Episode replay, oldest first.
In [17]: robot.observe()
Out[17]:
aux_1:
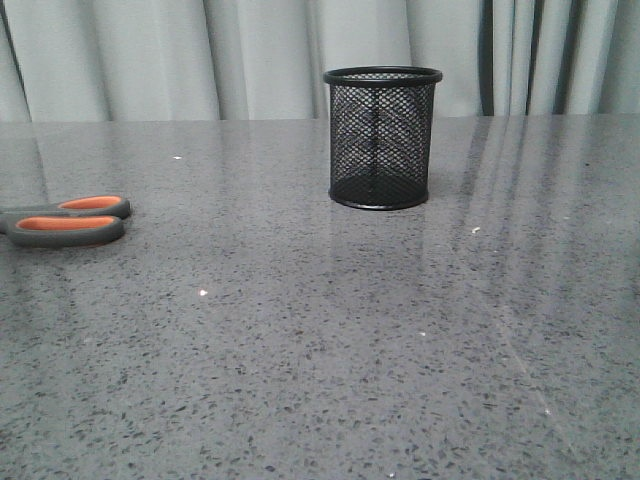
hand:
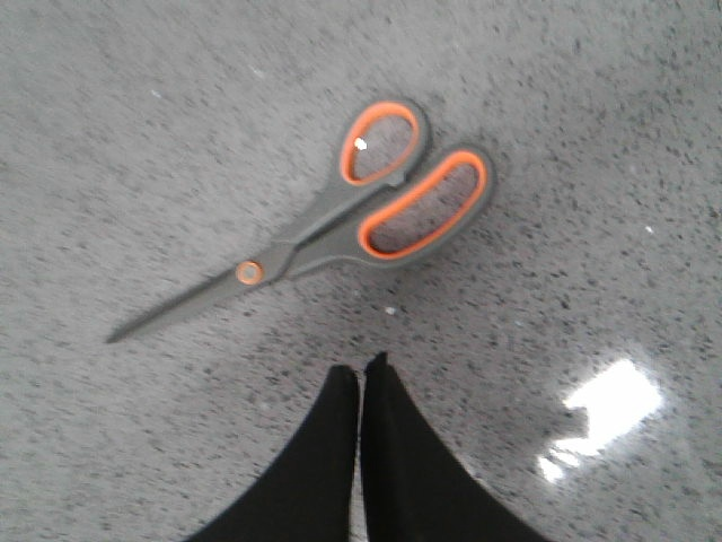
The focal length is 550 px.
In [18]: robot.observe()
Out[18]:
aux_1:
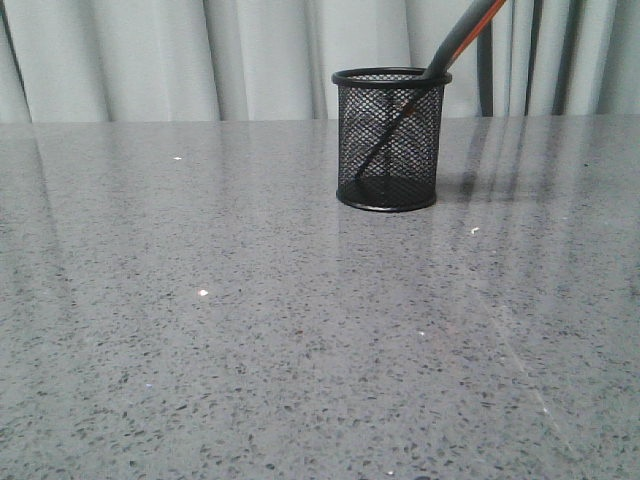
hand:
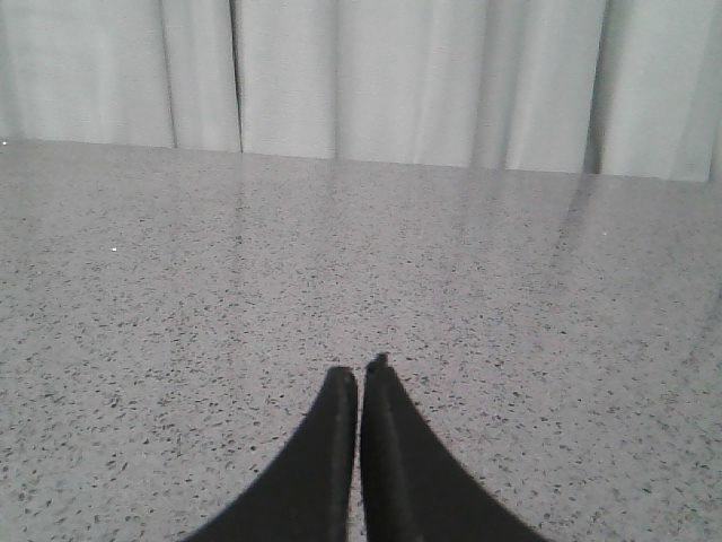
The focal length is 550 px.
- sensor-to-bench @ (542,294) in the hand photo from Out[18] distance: 36.0 cm.
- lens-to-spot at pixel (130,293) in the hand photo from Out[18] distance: 32.5 cm.
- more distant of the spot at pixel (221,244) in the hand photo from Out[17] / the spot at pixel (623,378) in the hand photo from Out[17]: The spot at pixel (221,244) in the hand photo from Out[17].
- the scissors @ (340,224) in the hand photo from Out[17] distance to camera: 25.8 cm.
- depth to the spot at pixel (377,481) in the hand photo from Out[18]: 8.5 cm.
